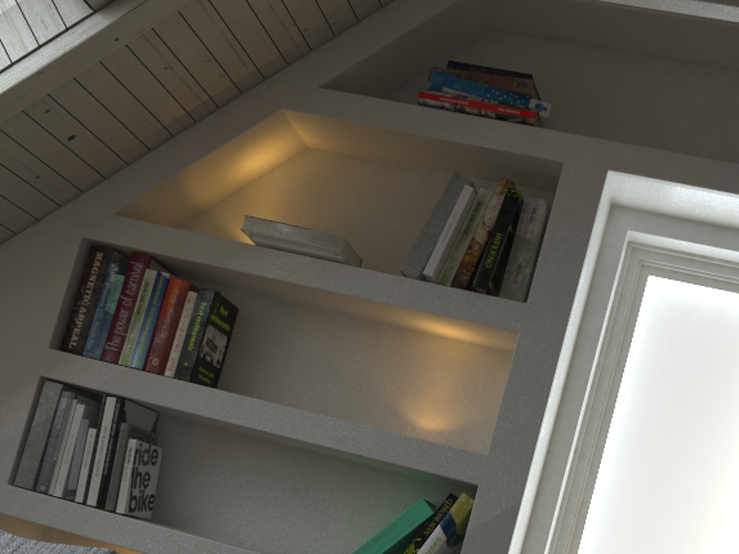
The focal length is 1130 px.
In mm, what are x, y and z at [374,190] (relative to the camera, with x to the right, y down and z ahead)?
(14, -202, 2776)

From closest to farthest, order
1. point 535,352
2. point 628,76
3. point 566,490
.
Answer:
point 535,352
point 566,490
point 628,76

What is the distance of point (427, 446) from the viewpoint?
7.73ft

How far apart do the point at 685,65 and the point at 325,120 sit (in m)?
0.84

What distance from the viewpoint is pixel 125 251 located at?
2721mm

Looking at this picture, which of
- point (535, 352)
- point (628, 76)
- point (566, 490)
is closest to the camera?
point (535, 352)

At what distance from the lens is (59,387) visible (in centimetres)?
261

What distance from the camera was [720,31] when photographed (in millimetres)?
2502

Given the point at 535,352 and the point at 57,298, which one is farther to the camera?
the point at 57,298

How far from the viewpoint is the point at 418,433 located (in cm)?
258

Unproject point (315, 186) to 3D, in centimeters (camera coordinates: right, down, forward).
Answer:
(-13, -21, 282)

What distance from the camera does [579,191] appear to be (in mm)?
2439

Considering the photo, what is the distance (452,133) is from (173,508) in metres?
1.08

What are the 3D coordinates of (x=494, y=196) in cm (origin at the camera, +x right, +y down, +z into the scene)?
(27, -17, 250)

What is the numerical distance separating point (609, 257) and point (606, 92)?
40cm

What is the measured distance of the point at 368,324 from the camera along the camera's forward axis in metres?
2.68

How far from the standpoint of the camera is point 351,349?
2.67 metres

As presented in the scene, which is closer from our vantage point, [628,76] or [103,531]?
[103,531]

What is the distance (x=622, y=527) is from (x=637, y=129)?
0.92 meters

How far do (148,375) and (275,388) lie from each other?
0.99ft

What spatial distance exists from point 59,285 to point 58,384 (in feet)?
0.75

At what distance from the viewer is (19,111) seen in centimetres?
239

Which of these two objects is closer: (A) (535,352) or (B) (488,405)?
(A) (535,352)
